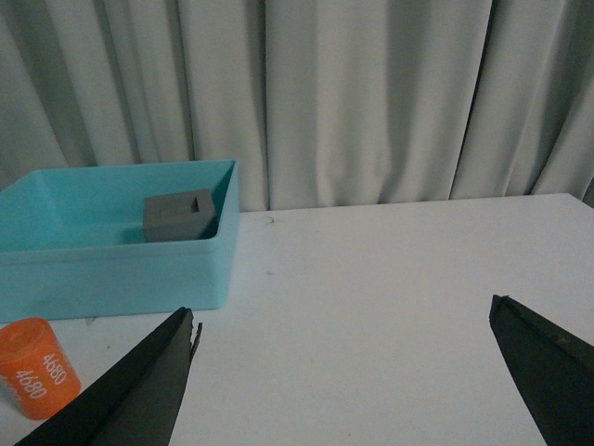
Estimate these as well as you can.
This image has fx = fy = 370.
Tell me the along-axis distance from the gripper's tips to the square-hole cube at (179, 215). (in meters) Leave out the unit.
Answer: 0.336
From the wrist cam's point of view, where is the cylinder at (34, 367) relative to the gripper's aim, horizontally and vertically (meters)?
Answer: left 0.221, down 0.176
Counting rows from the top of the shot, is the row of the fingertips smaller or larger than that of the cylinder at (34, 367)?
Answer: smaller
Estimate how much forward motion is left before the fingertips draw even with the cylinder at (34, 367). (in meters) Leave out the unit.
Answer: 0.123
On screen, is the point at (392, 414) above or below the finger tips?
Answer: below
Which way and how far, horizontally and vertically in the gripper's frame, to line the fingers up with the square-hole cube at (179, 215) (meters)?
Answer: left 0.158, down 0.151
